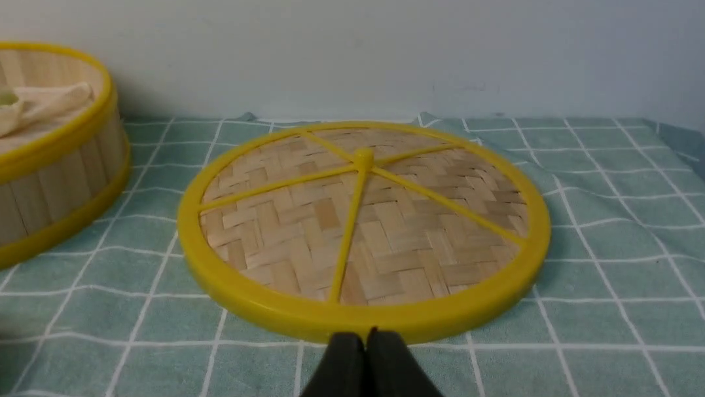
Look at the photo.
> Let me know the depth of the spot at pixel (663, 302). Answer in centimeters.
36.5 centimeters
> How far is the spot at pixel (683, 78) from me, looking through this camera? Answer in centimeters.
57.2 centimeters
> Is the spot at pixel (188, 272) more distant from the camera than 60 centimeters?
no
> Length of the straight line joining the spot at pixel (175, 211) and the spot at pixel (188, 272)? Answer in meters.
0.073 meters
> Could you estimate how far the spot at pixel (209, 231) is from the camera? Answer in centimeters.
39.0 centimeters
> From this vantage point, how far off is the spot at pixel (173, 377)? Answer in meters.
0.310 meters
